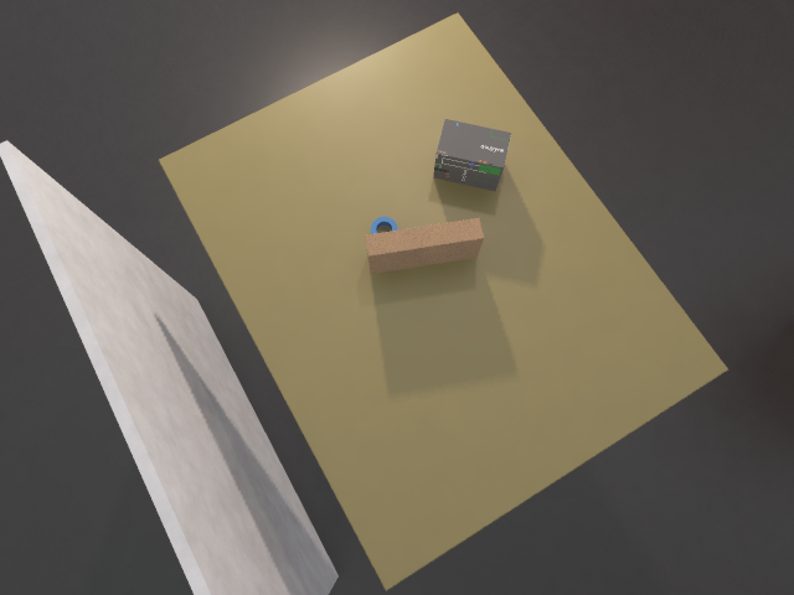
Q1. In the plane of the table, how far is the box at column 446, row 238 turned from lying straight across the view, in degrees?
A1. 9

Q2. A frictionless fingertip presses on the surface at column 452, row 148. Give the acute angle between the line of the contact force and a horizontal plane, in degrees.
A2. 90

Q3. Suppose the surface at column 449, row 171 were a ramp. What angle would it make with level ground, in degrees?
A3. 90

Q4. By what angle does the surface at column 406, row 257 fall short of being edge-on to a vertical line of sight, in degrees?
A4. 0

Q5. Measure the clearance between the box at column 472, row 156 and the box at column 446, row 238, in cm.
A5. 11

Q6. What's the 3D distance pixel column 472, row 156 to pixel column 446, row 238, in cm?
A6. 18

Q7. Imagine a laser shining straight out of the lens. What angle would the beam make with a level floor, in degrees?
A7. 74

